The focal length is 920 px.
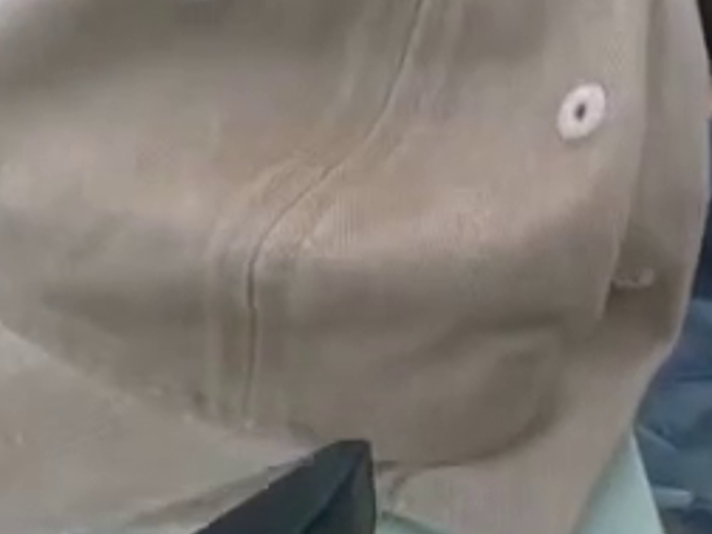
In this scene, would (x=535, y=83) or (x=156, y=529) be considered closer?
(x=535, y=83)

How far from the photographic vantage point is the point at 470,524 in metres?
0.17

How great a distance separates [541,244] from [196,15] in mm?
66

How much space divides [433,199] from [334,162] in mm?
19

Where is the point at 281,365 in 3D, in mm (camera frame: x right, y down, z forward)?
(-12, 17, 163)

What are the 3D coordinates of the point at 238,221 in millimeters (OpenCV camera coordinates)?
(-18, -7, 154)

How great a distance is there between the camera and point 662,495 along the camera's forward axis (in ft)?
0.91

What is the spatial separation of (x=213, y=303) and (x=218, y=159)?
24mm

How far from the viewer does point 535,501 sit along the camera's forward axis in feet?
0.56

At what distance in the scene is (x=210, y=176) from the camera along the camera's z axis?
0.16 meters

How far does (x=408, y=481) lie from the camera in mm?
176

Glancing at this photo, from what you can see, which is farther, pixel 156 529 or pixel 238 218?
pixel 156 529

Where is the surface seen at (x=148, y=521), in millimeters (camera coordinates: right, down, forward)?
(-42, 52, 192)

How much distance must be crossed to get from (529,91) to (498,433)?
0.212 ft

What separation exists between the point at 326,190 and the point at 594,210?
44mm

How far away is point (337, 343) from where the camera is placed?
156mm

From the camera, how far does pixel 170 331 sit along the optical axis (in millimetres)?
167

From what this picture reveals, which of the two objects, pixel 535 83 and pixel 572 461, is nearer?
pixel 535 83

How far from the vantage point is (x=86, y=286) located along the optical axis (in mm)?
169

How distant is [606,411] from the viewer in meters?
0.17

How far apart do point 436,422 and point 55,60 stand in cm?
8.8
